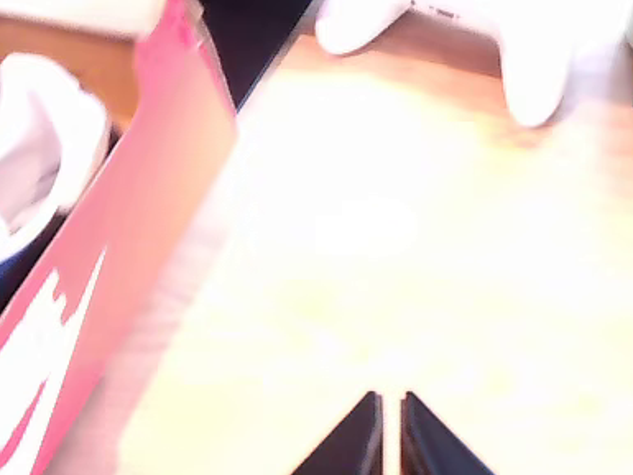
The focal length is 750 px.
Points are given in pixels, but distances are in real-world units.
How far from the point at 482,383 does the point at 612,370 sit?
0.194 ft

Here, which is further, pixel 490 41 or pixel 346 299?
pixel 490 41

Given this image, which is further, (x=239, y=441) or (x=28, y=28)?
(x=28, y=28)

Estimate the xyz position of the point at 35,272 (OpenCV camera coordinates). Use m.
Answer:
(-0.107, 0.013, 0.298)

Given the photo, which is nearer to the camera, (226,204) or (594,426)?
(594,426)

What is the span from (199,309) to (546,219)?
184 millimetres

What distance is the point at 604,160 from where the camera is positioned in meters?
0.399

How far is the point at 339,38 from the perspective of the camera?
0.462 metres

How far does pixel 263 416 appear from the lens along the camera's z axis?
1.123 feet

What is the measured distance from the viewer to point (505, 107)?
431mm

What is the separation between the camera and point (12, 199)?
35.6 cm

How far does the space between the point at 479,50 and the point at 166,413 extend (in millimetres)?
284

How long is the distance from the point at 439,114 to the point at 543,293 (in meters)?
0.133

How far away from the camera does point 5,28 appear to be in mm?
431

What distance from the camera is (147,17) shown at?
370mm

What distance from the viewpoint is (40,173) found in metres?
0.367

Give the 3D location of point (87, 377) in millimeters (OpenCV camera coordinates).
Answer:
(-103, 63, 347)

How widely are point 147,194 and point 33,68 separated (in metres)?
0.071

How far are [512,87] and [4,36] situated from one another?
28.5 centimetres

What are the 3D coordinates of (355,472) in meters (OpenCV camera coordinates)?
(0.005, 0.031, 0.098)

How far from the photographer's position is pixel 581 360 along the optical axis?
0.335 m
